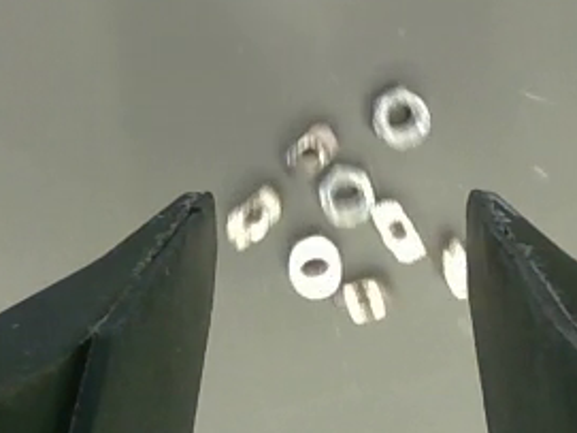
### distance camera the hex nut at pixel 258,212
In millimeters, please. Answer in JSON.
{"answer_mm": 211}

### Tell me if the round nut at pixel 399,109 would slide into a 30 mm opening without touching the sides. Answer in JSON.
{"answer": true}

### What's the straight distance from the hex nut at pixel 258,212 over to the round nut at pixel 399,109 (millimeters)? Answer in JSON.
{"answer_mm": 44}

